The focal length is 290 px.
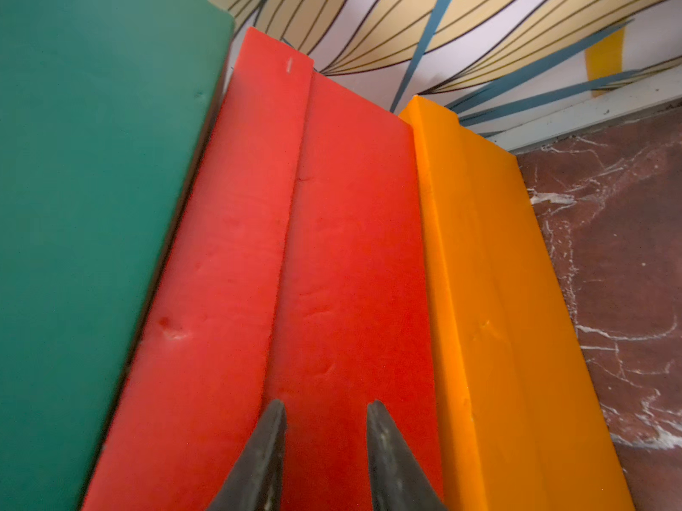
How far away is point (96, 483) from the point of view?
68 millimetres

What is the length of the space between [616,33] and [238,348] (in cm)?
27.7

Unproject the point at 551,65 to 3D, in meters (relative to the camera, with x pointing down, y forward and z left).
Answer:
(-0.130, 0.219, -0.153)

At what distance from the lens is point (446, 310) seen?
14.9cm

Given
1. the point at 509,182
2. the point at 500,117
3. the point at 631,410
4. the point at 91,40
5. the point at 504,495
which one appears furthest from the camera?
the point at 500,117

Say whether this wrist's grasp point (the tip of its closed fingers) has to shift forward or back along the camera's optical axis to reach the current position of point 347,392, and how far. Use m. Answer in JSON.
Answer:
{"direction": "forward", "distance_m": 0.017}

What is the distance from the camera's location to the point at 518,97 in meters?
0.254

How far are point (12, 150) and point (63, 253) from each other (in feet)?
0.110

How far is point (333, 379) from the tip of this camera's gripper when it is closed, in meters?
0.017

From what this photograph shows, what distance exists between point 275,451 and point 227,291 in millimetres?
50

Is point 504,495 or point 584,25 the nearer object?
point 504,495

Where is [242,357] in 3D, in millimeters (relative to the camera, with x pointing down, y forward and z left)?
(32, 96, 34)

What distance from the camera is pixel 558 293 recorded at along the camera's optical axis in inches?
8.32

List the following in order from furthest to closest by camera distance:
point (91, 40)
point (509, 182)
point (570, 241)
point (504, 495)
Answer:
1. point (509, 182)
2. point (570, 241)
3. point (504, 495)
4. point (91, 40)

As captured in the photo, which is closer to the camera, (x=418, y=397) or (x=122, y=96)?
(x=122, y=96)

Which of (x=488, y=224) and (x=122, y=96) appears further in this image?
(x=488, y=224)

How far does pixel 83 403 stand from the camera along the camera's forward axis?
0.236 feet

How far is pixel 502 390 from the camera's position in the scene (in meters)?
0.145

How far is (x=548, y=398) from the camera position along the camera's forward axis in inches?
6.50

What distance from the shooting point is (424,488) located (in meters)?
0.063

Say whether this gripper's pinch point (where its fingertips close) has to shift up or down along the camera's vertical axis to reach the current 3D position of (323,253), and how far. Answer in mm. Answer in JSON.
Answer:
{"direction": "up", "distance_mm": 50}

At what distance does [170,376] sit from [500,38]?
26.8cm

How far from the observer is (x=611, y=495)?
16.2cm

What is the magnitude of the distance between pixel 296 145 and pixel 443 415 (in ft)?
0.449

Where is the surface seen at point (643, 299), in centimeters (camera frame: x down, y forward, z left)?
(2.4, 17.9, -17.6)

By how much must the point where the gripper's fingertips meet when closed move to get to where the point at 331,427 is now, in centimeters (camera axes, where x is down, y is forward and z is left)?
(1.0, 1.0, -0.2)

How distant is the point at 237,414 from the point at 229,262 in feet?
0.158
